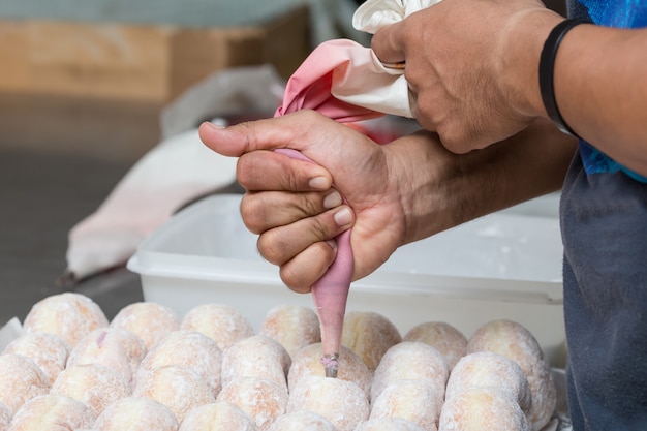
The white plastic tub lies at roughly 1032 millimetres from the camera.
